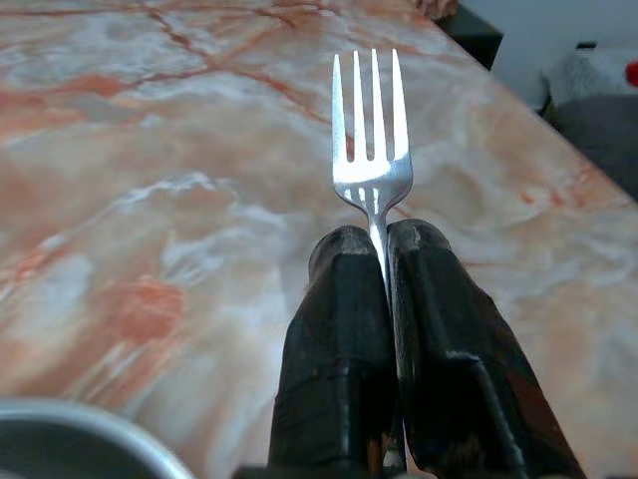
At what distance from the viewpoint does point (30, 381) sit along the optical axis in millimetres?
184

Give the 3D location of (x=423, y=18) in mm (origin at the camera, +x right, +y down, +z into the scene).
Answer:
(150, -316, 570)

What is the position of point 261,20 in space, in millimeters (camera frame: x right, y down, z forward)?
(-77, -290, 529)

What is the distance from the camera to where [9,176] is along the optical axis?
0.284 m

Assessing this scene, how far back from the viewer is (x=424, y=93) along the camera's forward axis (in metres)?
0.404

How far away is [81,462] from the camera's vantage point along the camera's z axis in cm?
13.6

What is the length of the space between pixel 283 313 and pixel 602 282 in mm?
194

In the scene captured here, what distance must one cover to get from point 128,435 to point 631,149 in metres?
0.943

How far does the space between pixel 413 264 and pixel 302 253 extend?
173 millimetres

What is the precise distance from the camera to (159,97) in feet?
1.215

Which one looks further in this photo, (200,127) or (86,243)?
(200,127)

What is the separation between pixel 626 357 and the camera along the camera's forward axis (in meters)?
0.207

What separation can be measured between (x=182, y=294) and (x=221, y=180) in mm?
102

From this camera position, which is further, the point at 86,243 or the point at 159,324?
the point at 86,243

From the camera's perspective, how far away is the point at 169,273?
23.0 centimetres

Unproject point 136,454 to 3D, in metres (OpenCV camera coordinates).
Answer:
(-0.065, 0.077, 0.140)

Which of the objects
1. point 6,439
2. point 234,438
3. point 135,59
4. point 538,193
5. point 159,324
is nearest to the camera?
point 6,439

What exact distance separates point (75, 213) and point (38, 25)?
37.8 centimetres

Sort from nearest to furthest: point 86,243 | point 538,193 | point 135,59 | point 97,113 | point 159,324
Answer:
point 159,324
point 86,243
point 538,193
point 97,113
point 135,59

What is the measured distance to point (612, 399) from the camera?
19.1cm

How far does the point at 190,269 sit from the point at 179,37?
36.6cm

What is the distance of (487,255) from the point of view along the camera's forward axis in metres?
0.253

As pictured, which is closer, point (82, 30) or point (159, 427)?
point (159, 427)
